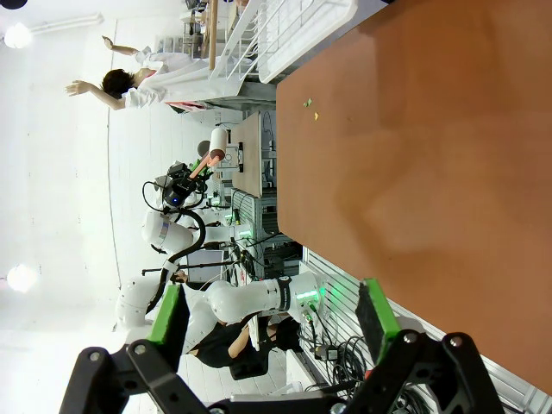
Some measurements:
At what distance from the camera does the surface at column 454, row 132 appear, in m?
I'd estimate 0.419 m.
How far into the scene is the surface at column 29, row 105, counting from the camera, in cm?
286.3 cm from the camera.
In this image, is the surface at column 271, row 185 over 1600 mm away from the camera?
Yes.
